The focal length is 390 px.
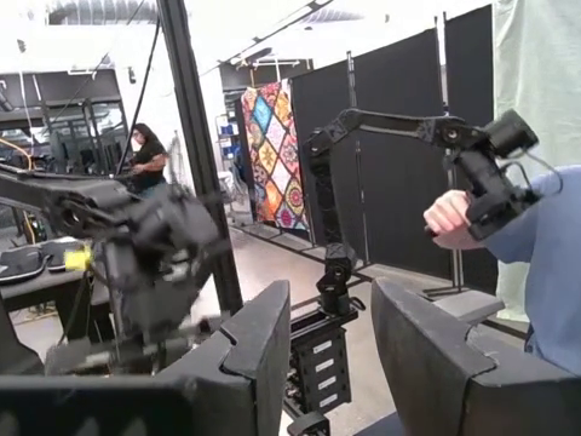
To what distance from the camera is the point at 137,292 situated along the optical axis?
391 millimetres

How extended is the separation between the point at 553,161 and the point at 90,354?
7.245ft

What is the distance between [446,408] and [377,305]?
0.035 meters

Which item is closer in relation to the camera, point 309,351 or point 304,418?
point 304,418

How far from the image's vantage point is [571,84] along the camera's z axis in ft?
5.964

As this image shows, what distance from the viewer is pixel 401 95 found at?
2.721m

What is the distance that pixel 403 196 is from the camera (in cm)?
295.8

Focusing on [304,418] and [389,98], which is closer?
[304,418]

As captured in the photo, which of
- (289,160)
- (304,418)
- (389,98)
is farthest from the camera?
(289,160)

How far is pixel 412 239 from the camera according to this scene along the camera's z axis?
2.990 metres

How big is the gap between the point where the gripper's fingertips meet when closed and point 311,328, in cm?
73.3

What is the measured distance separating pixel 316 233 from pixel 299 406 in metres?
3.020

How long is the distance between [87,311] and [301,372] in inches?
23.93

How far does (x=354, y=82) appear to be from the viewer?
3.050 meters

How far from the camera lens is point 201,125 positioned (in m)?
0.633

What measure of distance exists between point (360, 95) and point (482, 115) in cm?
101.0

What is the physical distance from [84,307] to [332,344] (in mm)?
662

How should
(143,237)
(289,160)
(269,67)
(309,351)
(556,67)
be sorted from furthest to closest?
(269,67)
(289,160)
(556,67)
(309,351)
(143,237)

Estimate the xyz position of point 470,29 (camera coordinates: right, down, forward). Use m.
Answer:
(1.025, -1.074, 2.225)

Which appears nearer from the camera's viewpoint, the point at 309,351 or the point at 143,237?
the point at 143,237

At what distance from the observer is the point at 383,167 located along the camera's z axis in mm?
3053

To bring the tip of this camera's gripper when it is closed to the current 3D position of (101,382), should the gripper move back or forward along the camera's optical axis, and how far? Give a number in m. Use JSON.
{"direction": "back", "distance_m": 0.074}

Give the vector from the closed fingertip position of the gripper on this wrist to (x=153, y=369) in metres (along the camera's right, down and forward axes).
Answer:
(-0.145, 0.129, 0.273)

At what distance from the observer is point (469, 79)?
7.511 ft

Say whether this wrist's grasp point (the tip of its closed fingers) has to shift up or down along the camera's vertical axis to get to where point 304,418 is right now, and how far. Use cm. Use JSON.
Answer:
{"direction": "down", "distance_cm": 28.0}

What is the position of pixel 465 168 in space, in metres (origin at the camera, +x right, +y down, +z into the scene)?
(0.234, -0.066, 0.522)

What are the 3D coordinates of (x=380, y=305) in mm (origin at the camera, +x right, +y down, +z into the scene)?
(22, 22, 96)
